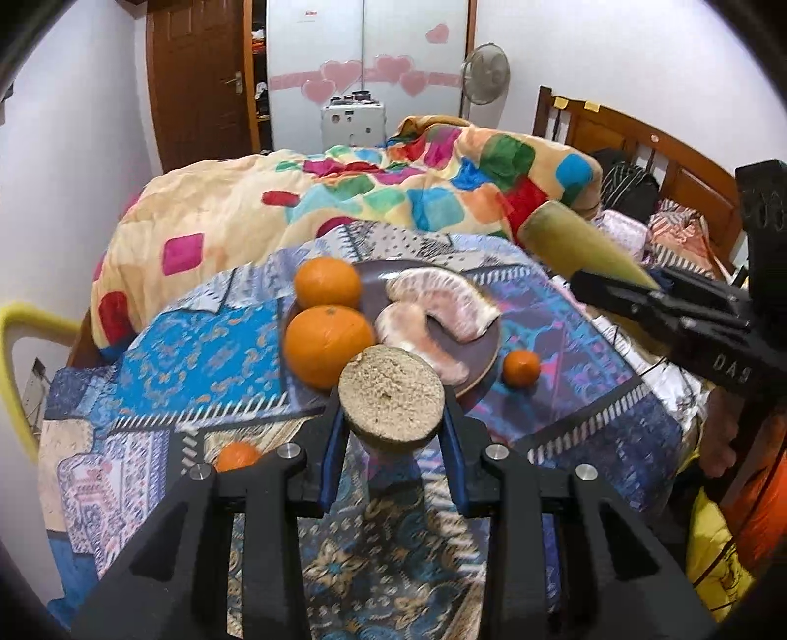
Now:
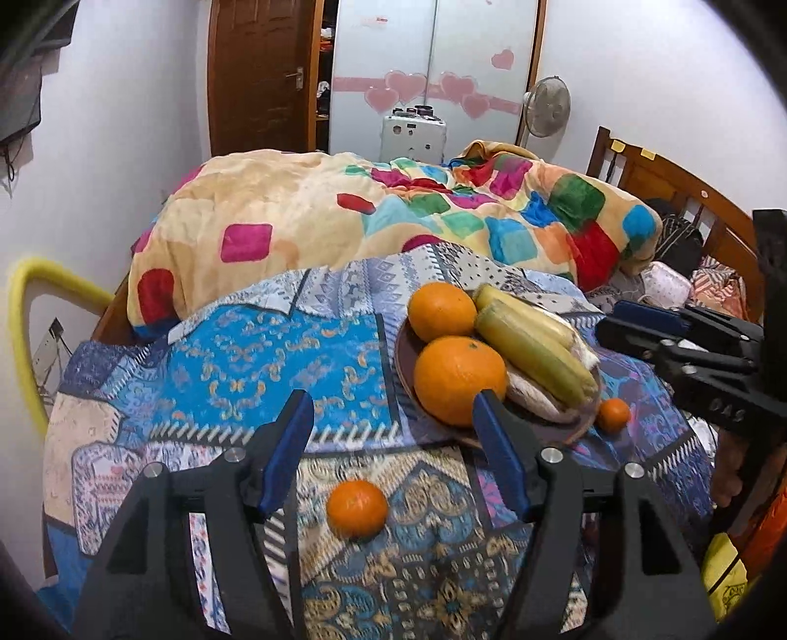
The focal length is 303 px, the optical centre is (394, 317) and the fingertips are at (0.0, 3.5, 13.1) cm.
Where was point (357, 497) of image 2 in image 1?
[236, 456]
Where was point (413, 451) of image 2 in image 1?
[299, 417]
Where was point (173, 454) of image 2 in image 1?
[120, 442]
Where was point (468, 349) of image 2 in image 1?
[324, 315]
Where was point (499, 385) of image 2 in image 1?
[361, 345]
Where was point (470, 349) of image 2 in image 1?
[327, 315]
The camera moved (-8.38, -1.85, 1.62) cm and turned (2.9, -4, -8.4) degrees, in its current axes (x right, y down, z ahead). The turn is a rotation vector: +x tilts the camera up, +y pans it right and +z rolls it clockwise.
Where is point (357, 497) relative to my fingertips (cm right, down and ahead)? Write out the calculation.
Same point in image 1: (236, 456)
Lens distortion: too large to triangulate
Estimated depth ~ 14.9 cm
Right of the camera ~ -2.1 cm
Down from the camera ~ 10.2 cm
From the fingertips = (right, down, depth) - fingertips = (-2.1, 10.2, 14.9) - (0.0, 3.5, 13.1) = (-2.1, 6.7, 1.8) cm
Between the fingers? no
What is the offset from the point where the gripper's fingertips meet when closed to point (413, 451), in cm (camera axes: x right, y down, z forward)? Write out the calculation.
Same point in image 1: (299, 417)
Lens distortion: too large to triangulate
Estimated depth ~ 20.2 cm
Right of the camera ~ 1.4 cm
Down from the camera ~ 9.6 cm
From the fingertips = (right, down, depth) - fingertips = (1.4, 9.6, 20.2) - (0.0, 3.5, 13.1) = (1.4, 6.1, 7.1) cm
Between the fingers? no
